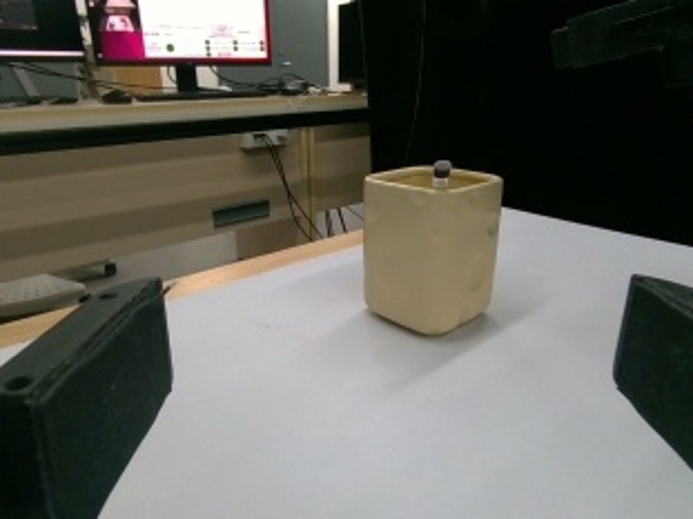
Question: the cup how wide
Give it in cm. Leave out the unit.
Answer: 9.8

